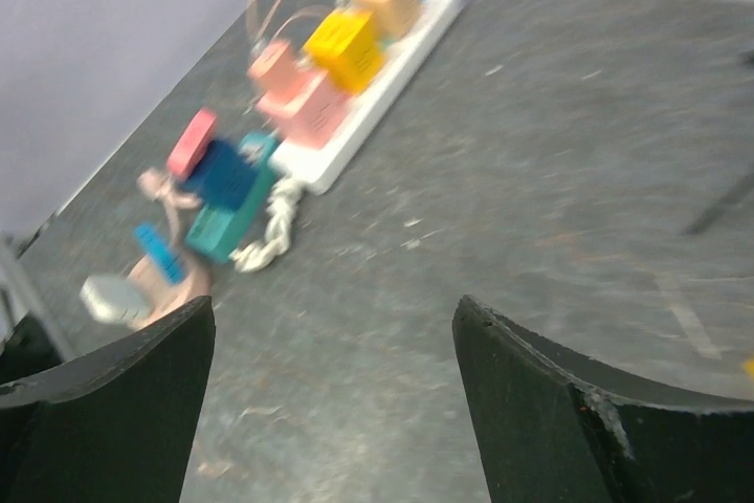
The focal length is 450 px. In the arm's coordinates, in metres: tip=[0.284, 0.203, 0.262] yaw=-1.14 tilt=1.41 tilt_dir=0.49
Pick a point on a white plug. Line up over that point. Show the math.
White plug: pixel (113, 298)
Spot straight below the gripper: (451, 419)
Offset right in the picture ≈ -0.314 m
Offset up in the picture ≈ 0.124 m
Picture right, in the arm's axes = (cos(yaw), sin(yaw)) = (cos(-1.14), sin(-1.14)) = (0.418, -0.909)
Picture up, in the arm's axes = (-sin(yaw), cos(yaw)) = (0.909, 0.418)
Move = offset right · picture right + offset up · picture up = -0.314 · (0.418, -0.909) + 0.124 · (0.909, 0.418) = (-0.019, 0.337) m
Target = tip + move = (0.284, 0.203) + (-0.019, 0.337) = (0.265, 0.540) m
Length of the move = √((-0.019)² + 0.337²) = 0.338 m
Lined up already (within 0.02 m)? 0.338 ≥ 0.02, so no
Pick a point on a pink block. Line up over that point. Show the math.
Pink block: pixel (187, 152)
Spot straight below the gripper: (451, 419)
Offset right in the picture ≈ -0.196 m
Offset up in the picture ≈ 0.229 m
Picture right, in the arm's axes = (cos(yaw), sin(yaw)) = (cos(-1.14), sin(-1.14)) = (0.418, -0.909)
Picture up, in the arm's axes = (-sin(yaw), cos(yaw)) = (0.909, 0.418)
Move = offset right · picture right + offset up · picture up = -0.196 · (0.418, -0.909) + 0.229 · (0.909, 0.418) = (0.126, 0.274) m
Target = tip + move = (0.284, 0.203) + (0.126, 0.274) = (0.410, 0.477) m
Length of the move = √(0.126² + 0.274²) = 0.302 m
Lined up already (within 0.02 m)? 0.302 ≥ 0.02, so no
